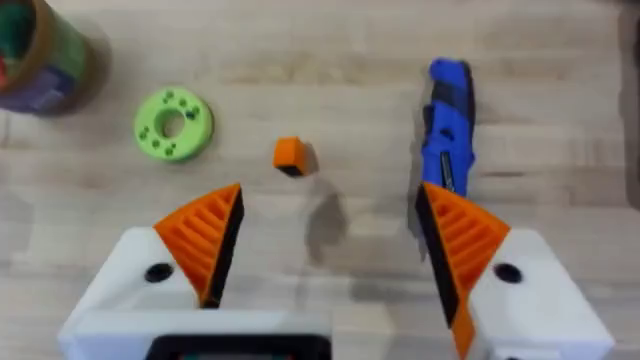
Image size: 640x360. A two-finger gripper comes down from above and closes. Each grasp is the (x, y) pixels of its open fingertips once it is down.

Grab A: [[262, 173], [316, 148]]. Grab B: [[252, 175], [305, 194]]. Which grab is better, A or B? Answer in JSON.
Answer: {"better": "A", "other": "slips"}

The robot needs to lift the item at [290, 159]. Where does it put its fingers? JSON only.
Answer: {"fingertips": [[267, 156], [308, 150]]}

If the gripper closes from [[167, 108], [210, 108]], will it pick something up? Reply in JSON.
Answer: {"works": false, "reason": "too_narrow"}

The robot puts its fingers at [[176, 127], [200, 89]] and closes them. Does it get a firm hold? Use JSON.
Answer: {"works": true}

